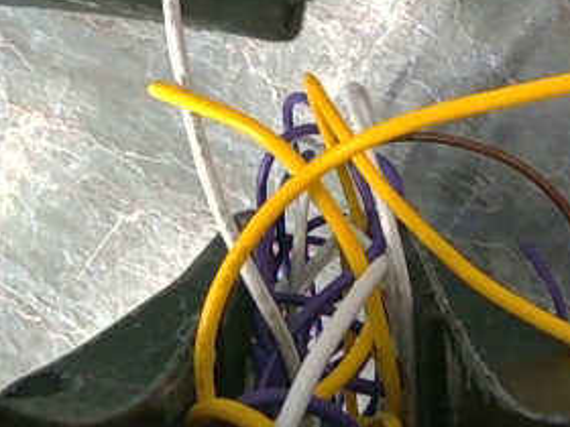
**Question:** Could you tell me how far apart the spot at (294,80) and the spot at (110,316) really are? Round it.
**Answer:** 4in

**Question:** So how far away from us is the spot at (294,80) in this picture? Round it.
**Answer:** 7in

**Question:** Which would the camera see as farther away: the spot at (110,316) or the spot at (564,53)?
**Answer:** the spot at (110,316)

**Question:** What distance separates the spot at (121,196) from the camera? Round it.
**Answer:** 8in

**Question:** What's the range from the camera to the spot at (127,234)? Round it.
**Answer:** 8in

